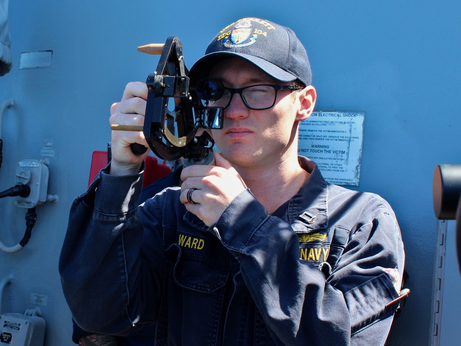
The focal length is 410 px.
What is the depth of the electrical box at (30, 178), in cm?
228.3
